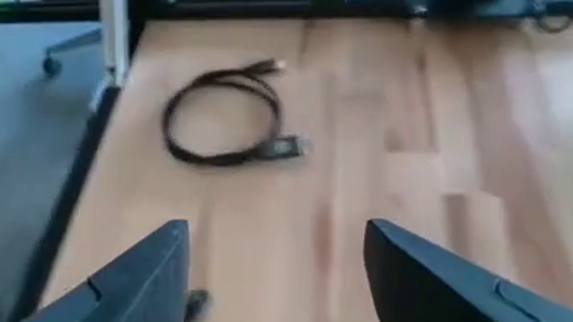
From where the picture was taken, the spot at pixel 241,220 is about 39.8 centimeters away.
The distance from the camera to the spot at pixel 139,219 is 40.3 centimeters.
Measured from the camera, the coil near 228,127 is 45.7 centimeters away.
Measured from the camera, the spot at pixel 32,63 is 179.4 centimeters away.
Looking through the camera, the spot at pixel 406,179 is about 41.5 centimeters away.
